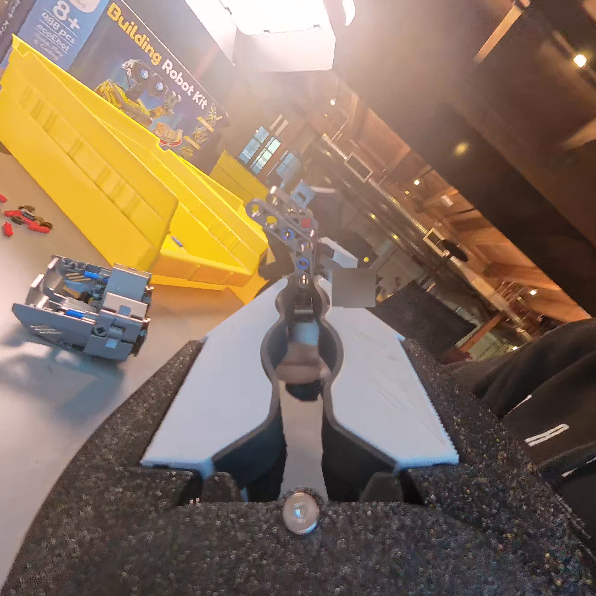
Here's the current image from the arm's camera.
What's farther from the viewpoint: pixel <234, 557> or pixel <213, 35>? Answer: pixel <213, 35>
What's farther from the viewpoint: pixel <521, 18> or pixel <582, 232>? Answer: pixel <582, 232>
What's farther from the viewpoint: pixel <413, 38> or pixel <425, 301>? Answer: pixel <413, 38>
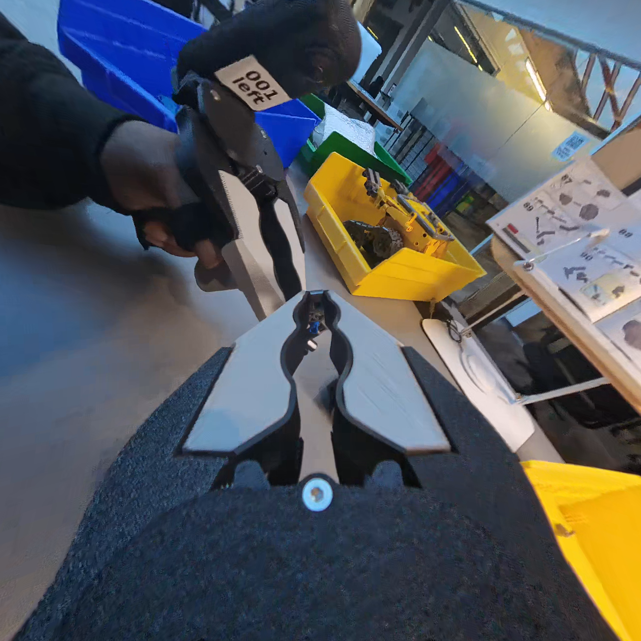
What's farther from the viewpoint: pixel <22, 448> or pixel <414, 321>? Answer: pixel <414, 321>
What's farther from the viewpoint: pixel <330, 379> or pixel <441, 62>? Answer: pixel <441, 62>
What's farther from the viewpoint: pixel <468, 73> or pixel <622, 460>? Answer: pixel <468, 73>
